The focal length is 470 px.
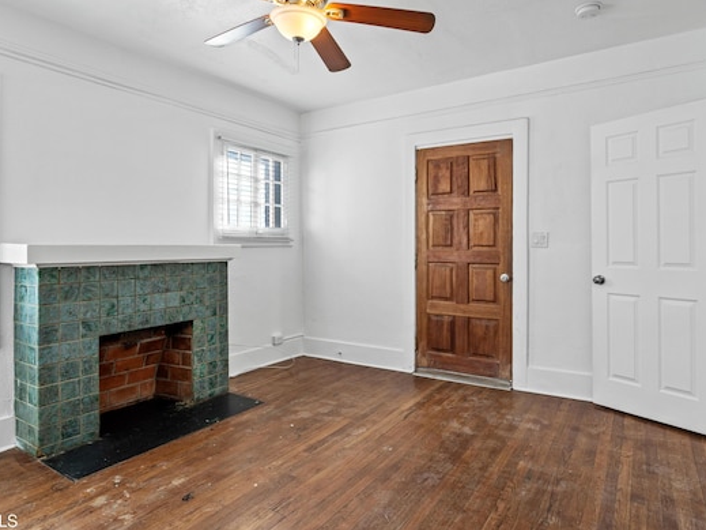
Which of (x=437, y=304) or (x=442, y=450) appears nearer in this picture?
(x=442, y=450)

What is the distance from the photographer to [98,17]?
285 centimetres

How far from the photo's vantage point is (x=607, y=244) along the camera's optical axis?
3.29m

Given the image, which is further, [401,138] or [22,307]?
[401,138]

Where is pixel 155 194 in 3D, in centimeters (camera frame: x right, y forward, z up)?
(-152, 359, 54)

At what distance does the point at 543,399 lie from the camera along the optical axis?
11.7 feet

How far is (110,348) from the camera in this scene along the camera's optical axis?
130 inches

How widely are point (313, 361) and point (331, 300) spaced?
644mm

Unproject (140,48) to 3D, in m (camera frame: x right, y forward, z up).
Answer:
(-1.51, 3.31, 1.54)

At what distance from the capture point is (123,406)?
340cm

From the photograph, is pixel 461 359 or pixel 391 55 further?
pixel 461 359

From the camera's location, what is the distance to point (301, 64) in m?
3.64

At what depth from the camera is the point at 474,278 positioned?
13.3ft

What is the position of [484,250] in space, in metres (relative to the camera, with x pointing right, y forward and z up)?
(1.13, 3.99, 0.13)

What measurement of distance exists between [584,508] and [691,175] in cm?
211

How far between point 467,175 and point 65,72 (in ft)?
10.1

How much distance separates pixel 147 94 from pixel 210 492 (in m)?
2.80

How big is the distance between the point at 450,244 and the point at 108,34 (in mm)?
3042

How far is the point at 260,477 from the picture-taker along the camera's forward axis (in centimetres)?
241

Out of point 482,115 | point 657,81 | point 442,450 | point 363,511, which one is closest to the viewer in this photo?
point 363,511

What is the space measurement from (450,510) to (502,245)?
2.33 meters

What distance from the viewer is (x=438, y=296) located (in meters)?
4.25

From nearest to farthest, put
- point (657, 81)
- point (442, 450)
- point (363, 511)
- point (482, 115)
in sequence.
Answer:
point (363, 511) < point (442, 450) < point (657, 81) < point (482, 115)
